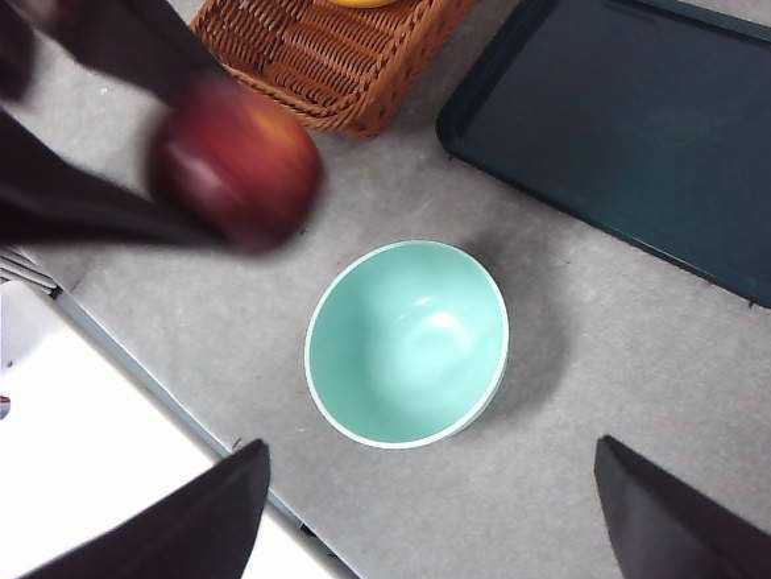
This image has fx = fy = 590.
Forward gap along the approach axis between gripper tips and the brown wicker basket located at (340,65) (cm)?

Approx. 40.9 cm.

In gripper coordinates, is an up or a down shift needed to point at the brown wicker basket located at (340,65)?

Up.

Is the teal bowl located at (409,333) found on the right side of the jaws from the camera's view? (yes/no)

No.

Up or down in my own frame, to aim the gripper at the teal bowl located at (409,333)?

Down.

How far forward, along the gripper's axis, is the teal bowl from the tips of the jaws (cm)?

Approx. 24.6 cm.

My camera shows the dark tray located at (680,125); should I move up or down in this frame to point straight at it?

Up.

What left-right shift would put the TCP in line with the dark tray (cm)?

15.4 cm to the right.

